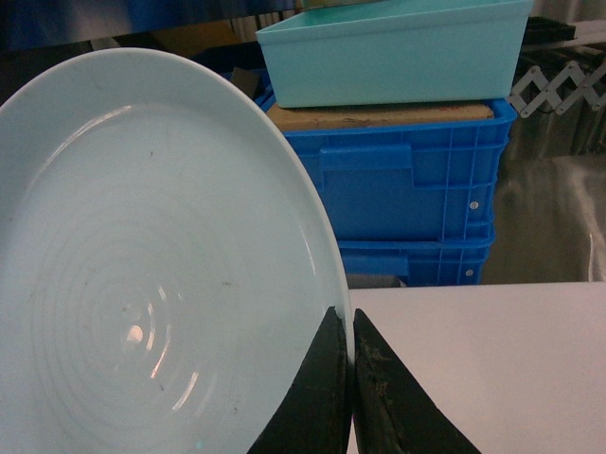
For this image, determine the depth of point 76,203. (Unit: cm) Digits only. 14.2
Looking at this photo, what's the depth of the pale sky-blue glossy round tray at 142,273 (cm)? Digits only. 12.9
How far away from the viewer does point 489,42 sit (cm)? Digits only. 41.2
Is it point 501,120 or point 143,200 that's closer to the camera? point 143,200
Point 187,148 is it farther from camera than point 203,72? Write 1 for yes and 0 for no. 1
